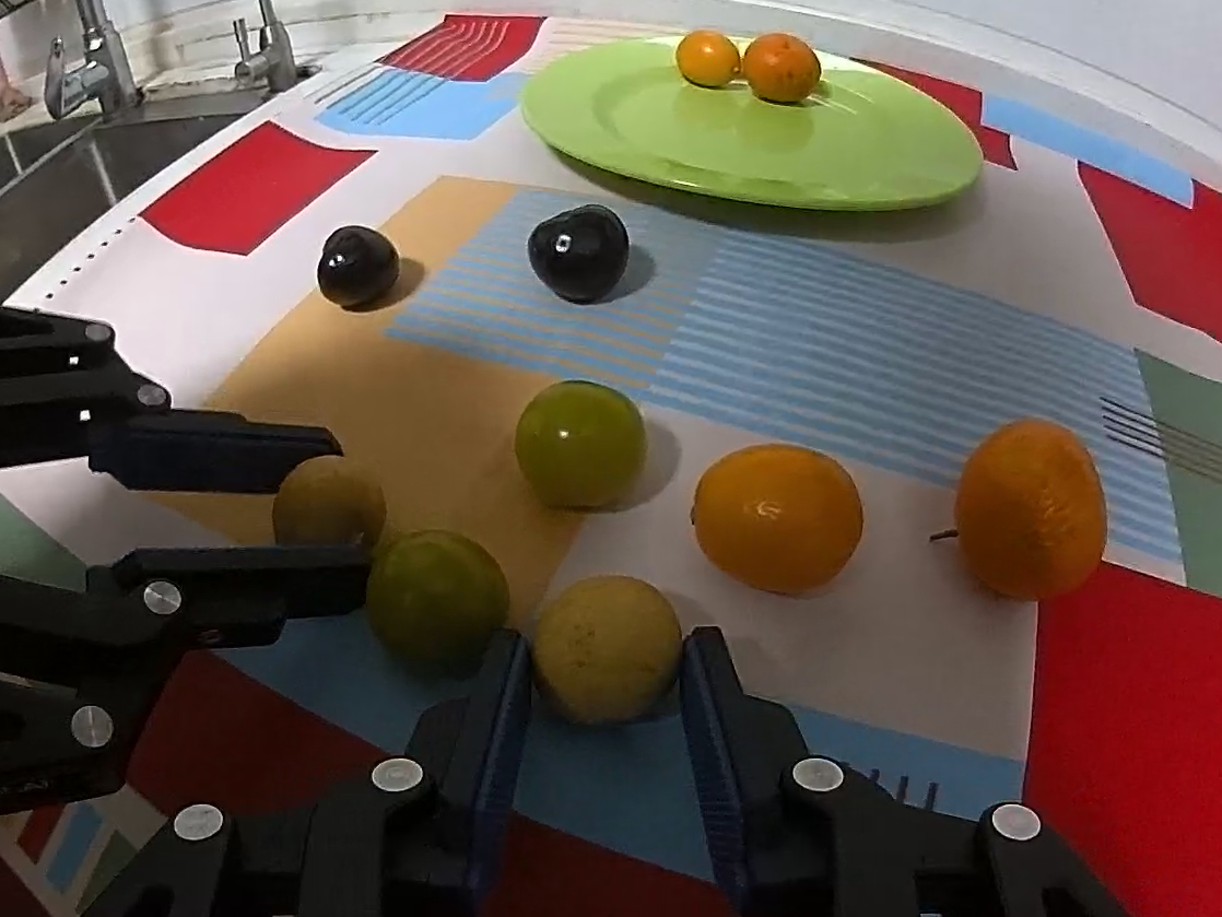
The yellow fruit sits 10.9 centimetres from the camera.
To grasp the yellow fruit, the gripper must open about 2.6 centimetres.
